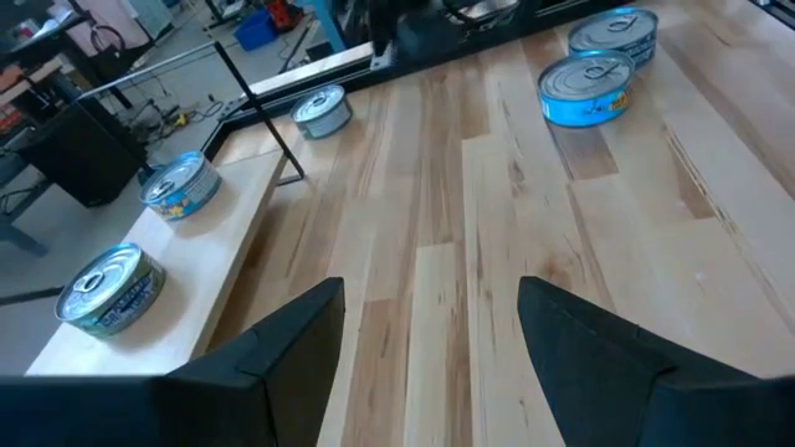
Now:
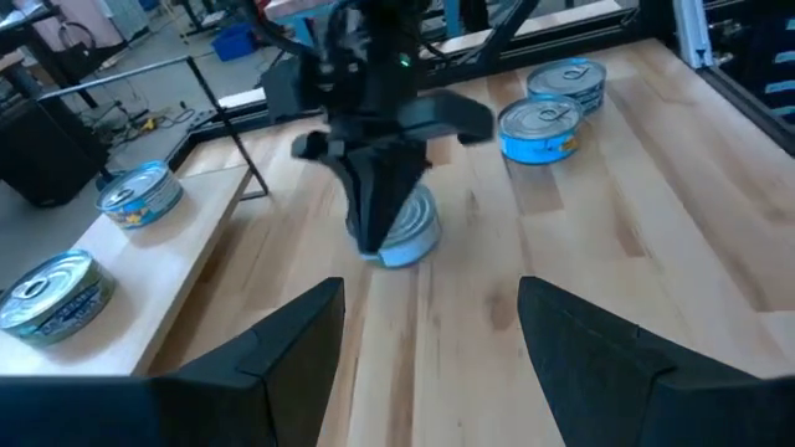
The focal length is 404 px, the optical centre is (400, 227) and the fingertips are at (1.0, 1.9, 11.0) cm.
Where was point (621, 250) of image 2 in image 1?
[687, 211]
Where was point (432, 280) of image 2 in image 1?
[480, 253]
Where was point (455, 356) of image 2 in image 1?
[510, 331]
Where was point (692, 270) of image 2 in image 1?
[774, 228]
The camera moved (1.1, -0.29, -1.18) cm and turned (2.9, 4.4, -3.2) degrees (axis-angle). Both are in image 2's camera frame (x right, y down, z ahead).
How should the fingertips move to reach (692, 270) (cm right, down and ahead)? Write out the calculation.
In image 1: (774, 228)
Lens distortion: small
Without the rotation = (774, 228) rotated by (-2.9, -4.4, 3.2) degrees = (720, 267)
Disparity in x = 720 - 692 = 28 px
Pixels from centre = 720 - 400 = 320 px
Depth = (focal length · move right - pixels from centre · move ahead) / disparity = (404 · 1.1 - 320 · (-1.18)) / 28 = (444.4 - (-377.6)) / 28 = 822 / 28 = 29.4 cm
Right of the camera ≈ 21.6 cm
Down from the camera ≈ 3.2 cm
Offset = (right, down, depth) - fingertips = (21.6, 3.2, 29.4) - (1.0, 1.9, 11.0) = (20.6, 1.3, 18.4) cm
Would closing now pinch that exact spot? no
